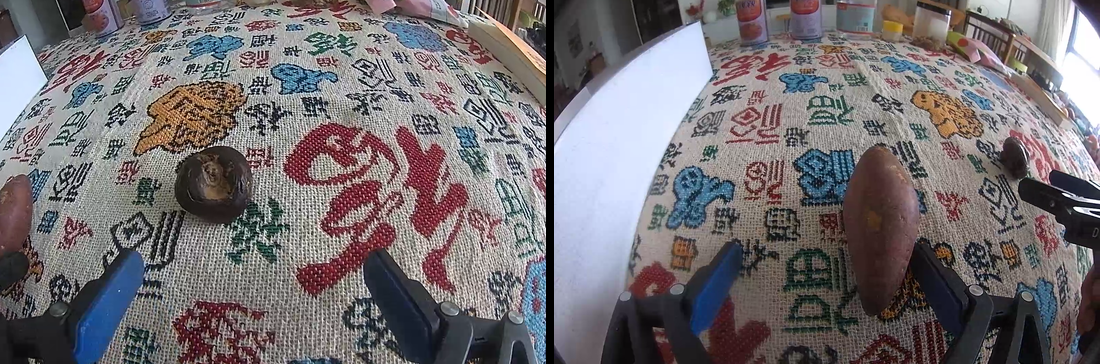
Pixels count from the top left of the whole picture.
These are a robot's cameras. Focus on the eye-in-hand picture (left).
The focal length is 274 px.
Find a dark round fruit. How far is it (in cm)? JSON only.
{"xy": [213, 183], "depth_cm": 13.9}
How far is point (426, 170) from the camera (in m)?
0.153
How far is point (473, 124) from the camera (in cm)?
16.8
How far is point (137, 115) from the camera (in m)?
0.229
